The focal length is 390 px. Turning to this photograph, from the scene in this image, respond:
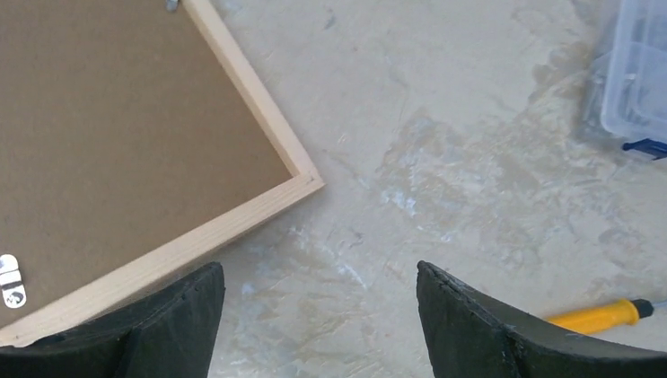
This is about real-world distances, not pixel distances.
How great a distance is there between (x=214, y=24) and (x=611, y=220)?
344mm

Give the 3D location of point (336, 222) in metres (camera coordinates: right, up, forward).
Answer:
(0.002, -0.024, 0.283)

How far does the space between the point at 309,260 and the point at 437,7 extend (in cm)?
22.6

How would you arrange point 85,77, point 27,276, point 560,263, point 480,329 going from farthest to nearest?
point 560,263 → point 85,77 → point 27,276 → point 480,329

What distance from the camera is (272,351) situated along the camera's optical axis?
0.264m

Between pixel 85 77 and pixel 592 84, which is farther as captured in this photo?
pixel 592 84

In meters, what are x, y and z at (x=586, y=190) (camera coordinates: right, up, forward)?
(0.201, -0.002, 0.311)

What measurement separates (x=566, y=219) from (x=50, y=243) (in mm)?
374

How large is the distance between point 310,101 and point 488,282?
0.190 meters

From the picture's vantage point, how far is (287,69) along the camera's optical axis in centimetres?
29.6

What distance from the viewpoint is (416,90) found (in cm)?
30.7

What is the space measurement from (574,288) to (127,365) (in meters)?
0.321

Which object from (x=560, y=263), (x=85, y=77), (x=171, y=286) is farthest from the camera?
(x=560, y=263)

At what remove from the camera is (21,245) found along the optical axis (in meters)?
0.249

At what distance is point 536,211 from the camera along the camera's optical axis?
11.94 inches

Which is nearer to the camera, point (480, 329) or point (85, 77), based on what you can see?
point (480, 329)

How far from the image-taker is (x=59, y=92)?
0.269 metres

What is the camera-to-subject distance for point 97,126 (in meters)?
0.269

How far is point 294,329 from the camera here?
0.268 meters

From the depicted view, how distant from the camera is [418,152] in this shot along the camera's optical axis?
299mm

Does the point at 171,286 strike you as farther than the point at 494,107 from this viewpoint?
No

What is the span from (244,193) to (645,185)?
0.319m

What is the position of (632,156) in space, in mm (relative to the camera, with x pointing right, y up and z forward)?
(244, 26, 321)
